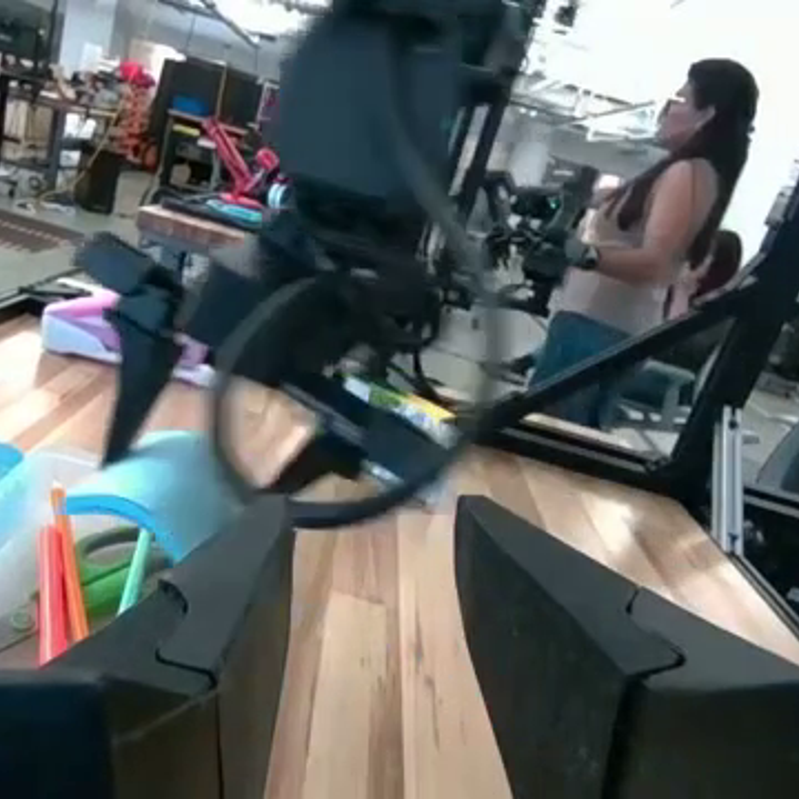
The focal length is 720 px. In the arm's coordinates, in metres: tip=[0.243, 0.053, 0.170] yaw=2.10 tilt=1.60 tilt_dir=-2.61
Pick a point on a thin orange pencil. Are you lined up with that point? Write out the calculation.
Thin orange pencil: pixel (76, 602)
Spot straight below the gripper: below the picture
Gap right in the picture: about -0.084 m
Gap up in the picture: about 0.183 m
Picture right, in the arm's axes = (cos(yaw), sin(yaw)) = (cos(2.10), sin(2.10)) = (-0.505, 0.863)
Picture up, in the arm's axes = (-sin(yaw), cos(yaw)) = (-0.863, -0.505)
Move = gap right * picture right + gap up * picture up = -0.084 * (-0.505, 0.863) + 0.183 * (-0.863, -0.505) = (-0.116, -0.165) m
Target = tip + move = (0.243, 0.053) + (-0.116, -0.165) = (0.127, -0.112) m
Length of the move = sqrt((-0.116)^2 + (-0.165)^2) = 0.202 m
Lined up (within 0.02 m)? 0.202 >= 0.02, so no
